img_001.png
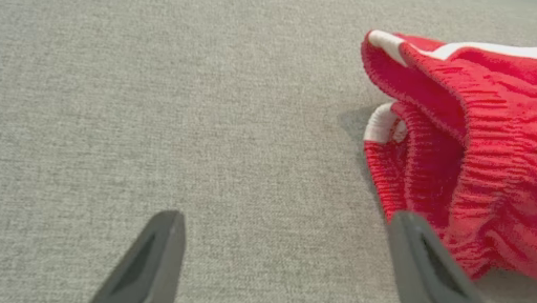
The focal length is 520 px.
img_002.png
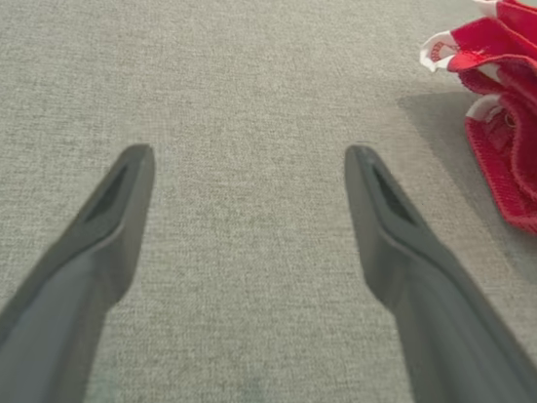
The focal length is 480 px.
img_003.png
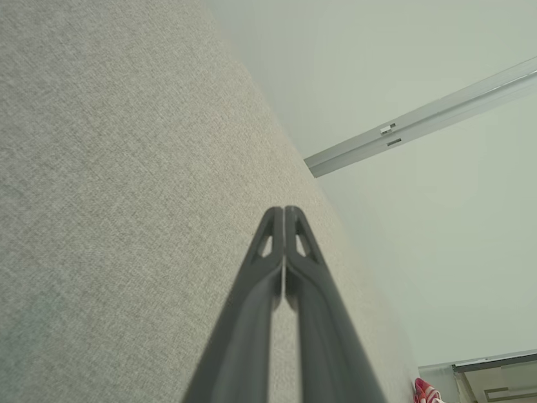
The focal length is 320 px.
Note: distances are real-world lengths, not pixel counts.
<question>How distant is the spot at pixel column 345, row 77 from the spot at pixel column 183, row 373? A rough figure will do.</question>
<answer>approx. 26 inches</answer>
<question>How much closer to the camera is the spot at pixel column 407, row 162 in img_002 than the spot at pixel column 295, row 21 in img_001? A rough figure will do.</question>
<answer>3 inches</answer>
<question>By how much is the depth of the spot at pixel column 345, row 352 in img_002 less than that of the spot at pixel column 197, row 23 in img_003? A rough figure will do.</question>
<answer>5 inches</answer>
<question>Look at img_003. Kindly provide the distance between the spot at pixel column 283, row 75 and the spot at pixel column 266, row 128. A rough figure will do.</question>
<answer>approx. 15 inches</answer>
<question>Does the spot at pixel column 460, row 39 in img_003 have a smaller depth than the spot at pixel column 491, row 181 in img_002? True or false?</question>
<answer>false</answer>
